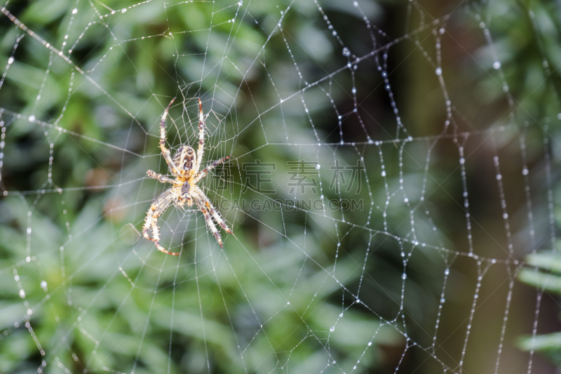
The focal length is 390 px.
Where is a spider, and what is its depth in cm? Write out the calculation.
Pixel: (183, 183)
Endpoints: (177, 255), (200, 99)
Apparent span = √((200 - 177)² + (255 - 99)²) = 158 px
Physical span ≈ 3.4 cm
Distance = focal length · physical span / apparent span = 390 · 3.4 / 158 = 8.4 cm
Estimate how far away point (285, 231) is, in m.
0.080
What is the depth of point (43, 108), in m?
0.068
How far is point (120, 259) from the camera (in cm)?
7.5
